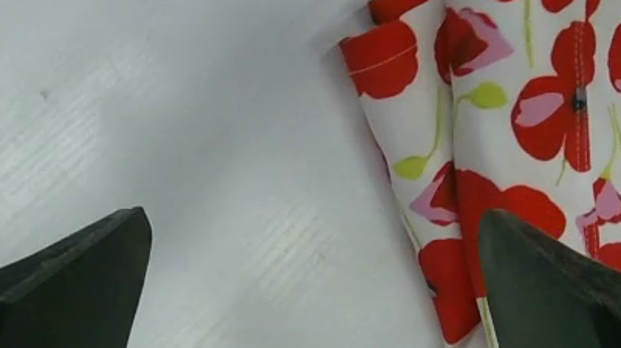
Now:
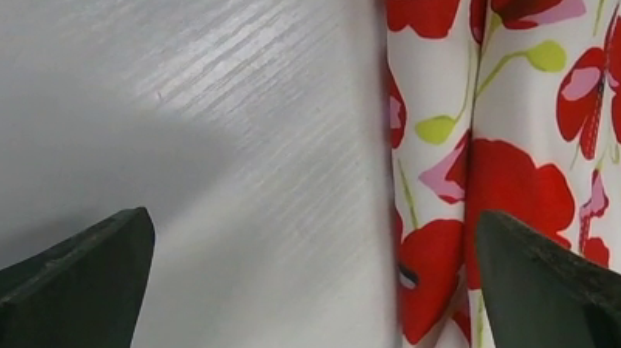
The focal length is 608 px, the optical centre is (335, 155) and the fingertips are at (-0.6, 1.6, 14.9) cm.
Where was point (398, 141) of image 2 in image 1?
[390, 180]
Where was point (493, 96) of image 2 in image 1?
[458, 132]
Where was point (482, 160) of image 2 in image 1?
[461, 187]
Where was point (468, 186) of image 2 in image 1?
[458, 209]
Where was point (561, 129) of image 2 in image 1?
[530, 152]
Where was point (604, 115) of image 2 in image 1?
[605, 124]
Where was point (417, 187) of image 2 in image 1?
[411, 215]
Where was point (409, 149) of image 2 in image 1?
[397, 185]
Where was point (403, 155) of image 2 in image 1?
[396, 190]
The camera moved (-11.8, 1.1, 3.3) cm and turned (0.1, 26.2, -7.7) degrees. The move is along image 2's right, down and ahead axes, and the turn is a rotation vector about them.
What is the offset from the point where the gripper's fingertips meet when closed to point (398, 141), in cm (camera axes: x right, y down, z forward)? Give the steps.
Same point in image 1: (390, 180)
Lens distortion: small
Corrected for the turn = (390, 180) rotated by (-0.1, -26.2, 7.7) degrees = (98, 171)
Disparity in x = 98 - 398 = -300 px
Pixels from centre = 98 - 335 = -237 px
Depth = (focal length * move right - pixels from centre * move ahead) / disparity = (608 * (-11.8) - (-237) * 3.3) / (-300) = (-7174.4 - (-782.1)) / (-300) = -6392.3 / (-300) = 21.3 cm
Right of the camera = (x - centre x) * depth / focal length = (398 - 335) * 21.3 / 608 = 2.2 cm
Down from the camera = (y - centre y) * depth / focal length = (141 - 155) * 21.3 / 608 = -0.5 cm
From the fingertips = (right, down, depth) - fingertips = (2.2, -0.5, 21.3) - (-0.6, 1.6, 14.9) = (2.8, -2.1, 6.4) cm
Would the fingertips close on that exact spot? no
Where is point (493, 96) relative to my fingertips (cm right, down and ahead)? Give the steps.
Same point in image 1: (458, 132)
Lens distortion: small
Corrected for the turn = (458, 132) rotated by (-0.1, -26.2, 7.7) degrees = (178, 131)
Disparity in x = 178 - 493 = -315 px
Pixels from centre = 178 - 335 = -157 px
Depth = (focal length * move right - pixels from centre * move ahead) / disparity = (608 * (-11.8) - (-157) * 3.3) / (-315) = (-7174.4 - (-518.1)) / (-315) = -6656.3 / (-315) = 21.1 cm
Right of the camera = (x - centre x) * depth / focal length = (493 - 335) * 21.1 / 608 = 5.5 cm
Down from the camera = (y - centre y) * depth / focal length = (96 - 155) * 21.1 / 608 = -2.0 cm
From the fingertips = (right, down, depth) - fingertips = (5.5, -2.0, 21.1) - (-0.6, 1.6, 14.9) = (6.1, -3.6, 6.2) cm
Would the fingertips close on that exact spot? no
